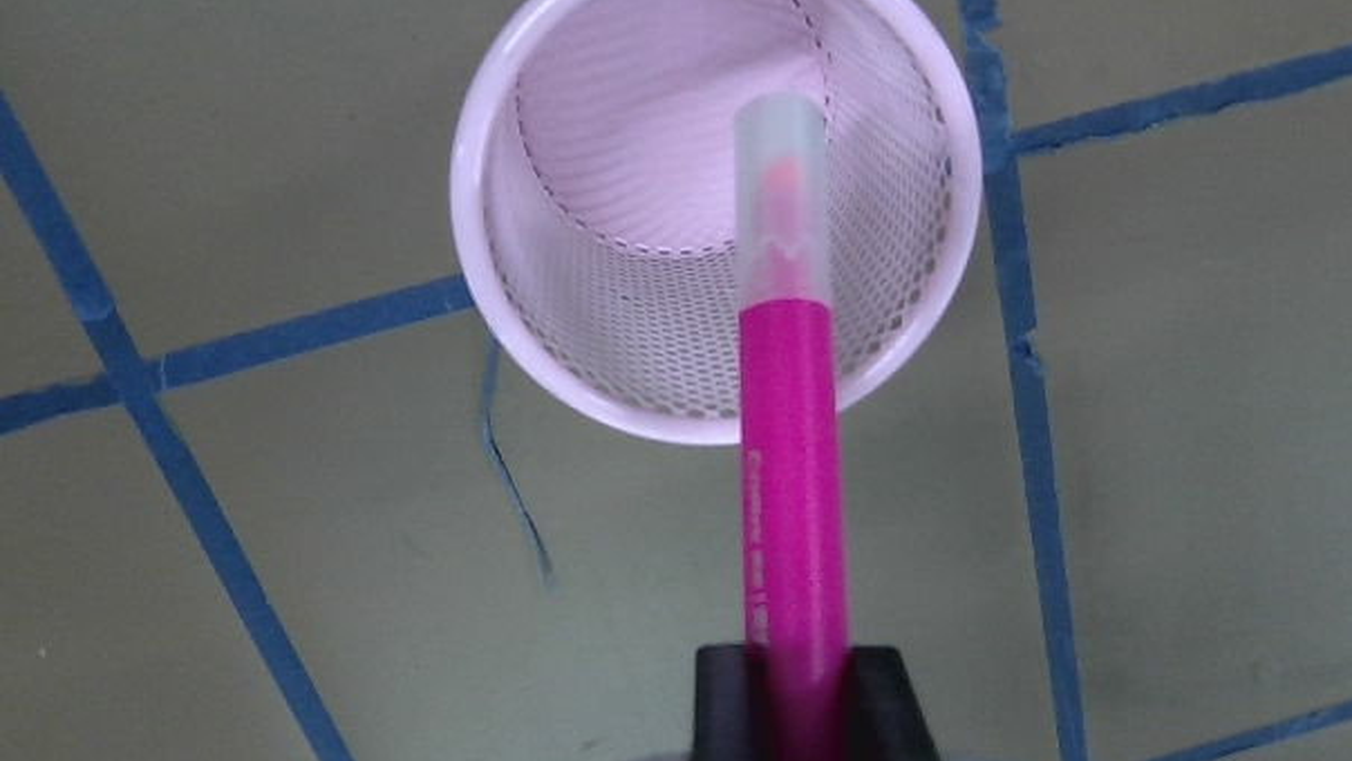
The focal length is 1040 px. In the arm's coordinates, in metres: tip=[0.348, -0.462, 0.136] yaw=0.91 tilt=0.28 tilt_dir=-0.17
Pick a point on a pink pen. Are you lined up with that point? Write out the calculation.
Pink pen: pixel (784, 267)
Where the gripper would land: (797, 710)
Error right in the image ≈ 0.005 m
Error up in the image ≈ 0.060 m
Image right, in the arm's axes = (cos(yaw), sin(yaw)) = (cos(0.91), sin(0.91)) = (0.614, 0.790)
Image up, in the arm's axes = (-sin(yaw), cos(yaw)) = (-0.790, 0.614)
Move = error right × image right + error up × image up = 0.005 × (0.614, 0.790) + 0.060 × (-0.790, 0.614) = (-0.044, 0.041) m
New position = tip + move = (0.348, -0.462) + (-0.044, 0.041) = (0.304, -0.421) m
Length of the move = √((-0.044)² + 0.041²) = 0.060 m
Lined up (within 0.02 m)? 0.060 ≥ 0.02, so no
